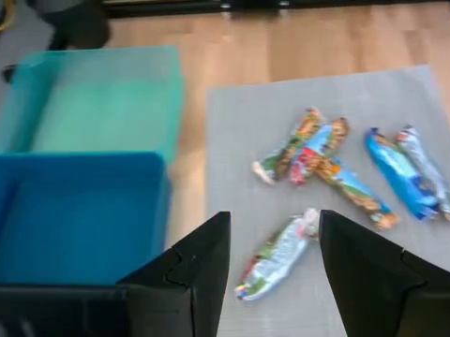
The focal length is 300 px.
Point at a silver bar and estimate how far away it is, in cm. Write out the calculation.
Location: (277, 255)
Edges: (267, 243), (292, 268)
Size in the image = √((292 - 267)² + (268 - 243)²) = 35 px
True size ≈ 4.2 cm
Depth = focal length × true size / size in the image = 300 × 4.2 / 35 = 36.0 cm
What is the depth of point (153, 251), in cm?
34.3
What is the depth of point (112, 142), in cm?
47.7
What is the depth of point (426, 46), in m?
0.509
